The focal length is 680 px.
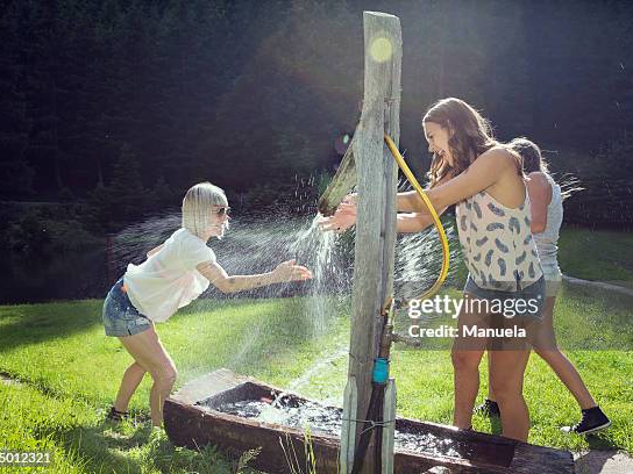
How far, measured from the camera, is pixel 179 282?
4.19 meters

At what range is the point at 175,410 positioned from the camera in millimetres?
3994

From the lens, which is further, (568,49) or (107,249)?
(568,49)

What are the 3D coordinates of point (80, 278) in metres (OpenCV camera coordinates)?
(-5.33, 0.93, 15.58)

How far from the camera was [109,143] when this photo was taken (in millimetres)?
30884

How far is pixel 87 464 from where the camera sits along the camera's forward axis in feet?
12.1

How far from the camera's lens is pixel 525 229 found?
3298 millimetres

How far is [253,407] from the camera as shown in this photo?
429cm

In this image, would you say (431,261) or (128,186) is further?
(128,186)

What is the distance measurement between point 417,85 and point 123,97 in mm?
14327

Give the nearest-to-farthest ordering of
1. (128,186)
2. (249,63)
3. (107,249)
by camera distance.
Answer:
(107,249) → (128,186) → (249,63)

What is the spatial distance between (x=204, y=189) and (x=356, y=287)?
146 centimetres

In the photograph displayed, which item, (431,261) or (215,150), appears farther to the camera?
(215,150)

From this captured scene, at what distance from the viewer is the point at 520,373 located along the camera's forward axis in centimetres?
336

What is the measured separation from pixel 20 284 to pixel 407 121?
14943 mm

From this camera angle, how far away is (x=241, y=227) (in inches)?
739

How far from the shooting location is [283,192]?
2331cm

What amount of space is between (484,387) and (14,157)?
2609cm

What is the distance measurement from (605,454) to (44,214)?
872 inches

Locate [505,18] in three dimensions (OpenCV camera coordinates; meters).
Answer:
(7.71, -8.94, 27.72)

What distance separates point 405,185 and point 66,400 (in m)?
13.7

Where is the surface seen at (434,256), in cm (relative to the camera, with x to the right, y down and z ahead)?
(207, 34, 1195)

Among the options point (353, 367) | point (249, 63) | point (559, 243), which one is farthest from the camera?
point (249, 63)
